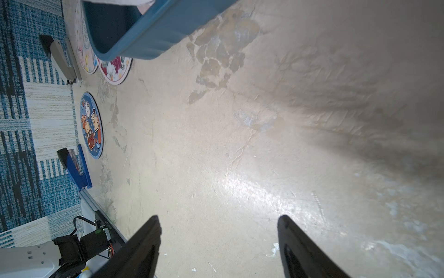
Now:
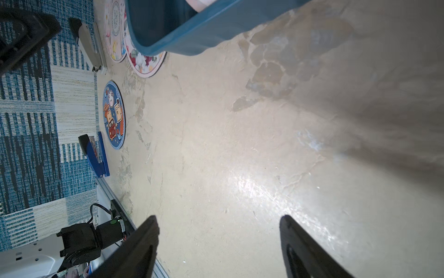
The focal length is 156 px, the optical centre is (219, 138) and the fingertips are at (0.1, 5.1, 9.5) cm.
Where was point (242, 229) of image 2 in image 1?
[207, 208]
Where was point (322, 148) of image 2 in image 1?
[253, 123]
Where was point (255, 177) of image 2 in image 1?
[211, 158]
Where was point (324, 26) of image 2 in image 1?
[241, 27]
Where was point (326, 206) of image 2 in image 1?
[262, 170]
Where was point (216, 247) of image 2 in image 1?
[189, 230]
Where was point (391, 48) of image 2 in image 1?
[283, 39]
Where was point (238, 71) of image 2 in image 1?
[189, 68]
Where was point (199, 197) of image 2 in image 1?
[171, 187]
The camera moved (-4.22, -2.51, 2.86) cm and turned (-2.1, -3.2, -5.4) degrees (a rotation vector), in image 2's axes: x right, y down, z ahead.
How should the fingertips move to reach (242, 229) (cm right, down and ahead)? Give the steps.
In image 1: (207, 208)
Lens distortion: small
Corrected for the turn = (207, 208) rotated by (2.1, 3.2, 5.4) degrees = (210, 200)
Disparity in x = 210 - 242 = -32 px
Pixels from centre = 210 - 219 = -9 px
Depth = (focal length * move right - pixels from centre * move ahead) / disparity = (156 * (-4.22) - (-9) * 2.86) / (-32) = (-658.32 - (-25.74)) / (-32) = -632.58 / (-32) = 19.8 cm
Right of the camera ≈ 2.9 cm
Down from the camera ≈ 10.8 cm
From the fingertips = (right, down, depth) - fingertips = (2.9, 10.8, 19.8) - (0.1, 5.1, 9.5) = (2.8, 5.7, 10.3) cm
Would the fingertips close on that exact spot? no
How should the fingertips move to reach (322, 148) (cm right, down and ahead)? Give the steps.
In image 1: (253, 123)
Lens distortion: small
Corrected for the turn = (253, 123) rotated by (2.1, 3.2, 5.4) degrees = (264, 121)
Disparity in x = 264 - 322 = -58 px
Pixels from centre = 264 - 219 = 45 px
Depth = (focal length * move right - pixels from centre * move ahead) / disparity = (156 * (-4.22) - 45 * 2.86) / (-58) = (-658.32 - 128.7) / (-58) = -787.02 / (-58) = 13.6 cm
Right of the camera = (x - centre x) * depth / focal length = (322 - 219) * 13.6 / 156 = 9.0 cm
Down from the camera = (y - centre y) * depth / focal length = (148 - 138) * 13.6 / 156 = 0.9 cm
From the fingertips = (right, down, depth) - fingertips = (9.0, 0.9, 13.6) - (0.1, 5.1, 9.5) = (8.9, -4.2, 4.1) cm
Would the fingertips close on that exact spot? no
